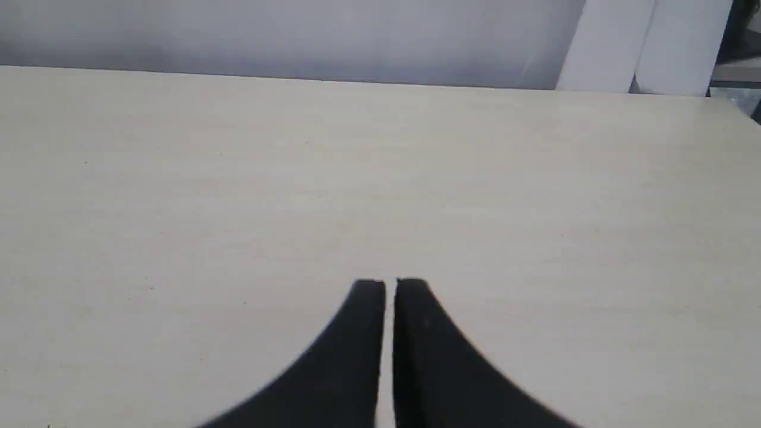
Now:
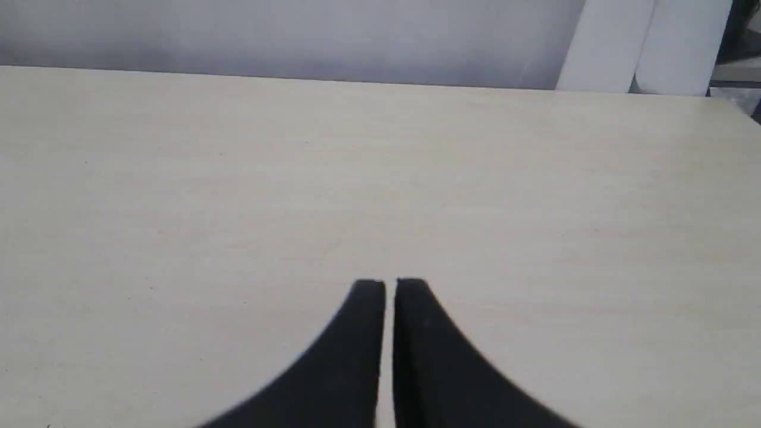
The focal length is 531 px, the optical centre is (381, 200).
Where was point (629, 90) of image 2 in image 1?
[629, 90]
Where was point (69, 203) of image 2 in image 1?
[68, 203]
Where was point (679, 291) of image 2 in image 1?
[679, 292]
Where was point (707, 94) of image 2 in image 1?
[707, 94]
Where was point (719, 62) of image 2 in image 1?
[719, 62]
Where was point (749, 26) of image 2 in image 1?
[749, 26]
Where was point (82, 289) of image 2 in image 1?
[80, 289]
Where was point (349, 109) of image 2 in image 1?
[348, 109]
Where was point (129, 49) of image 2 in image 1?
[129, 48]
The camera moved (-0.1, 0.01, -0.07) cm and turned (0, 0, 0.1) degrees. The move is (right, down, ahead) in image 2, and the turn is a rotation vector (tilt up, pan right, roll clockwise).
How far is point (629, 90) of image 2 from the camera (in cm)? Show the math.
In image 1: (629, 90)
Lens distortion: small
Without the rotation = (629, 90) rotated by (0, 0, -0.1) degrees = (629, 90)
Disparity in x = 629 − 629 = 0 px, too small to triangulate
Estimated depth ≈ 72.5 cm
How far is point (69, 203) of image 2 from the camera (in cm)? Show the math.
In image 1: (68, 203)
Lens distortion: small
Without the rotation = (68, 203) rotated by (0, 0, -0.1) degrees = (68, 204)
Disparity in x = 68 − 69 = -1 px, too small to triangulate
Estimated depth ≈ 42.4 cm
